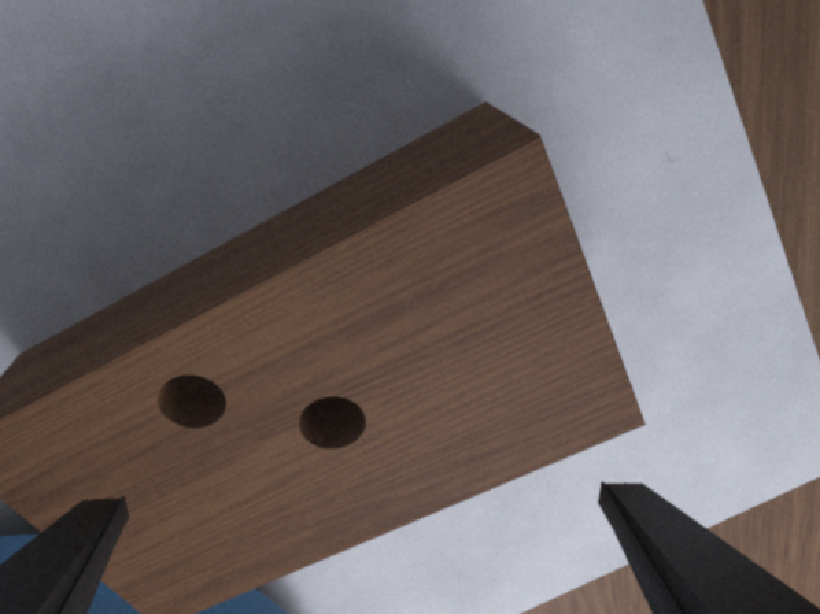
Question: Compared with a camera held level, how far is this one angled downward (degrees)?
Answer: 60°.

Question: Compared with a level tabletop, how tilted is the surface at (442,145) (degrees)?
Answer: 90°.

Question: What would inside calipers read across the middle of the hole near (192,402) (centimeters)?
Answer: 2 cm.

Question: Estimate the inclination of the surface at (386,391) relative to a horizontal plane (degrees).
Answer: 0°.

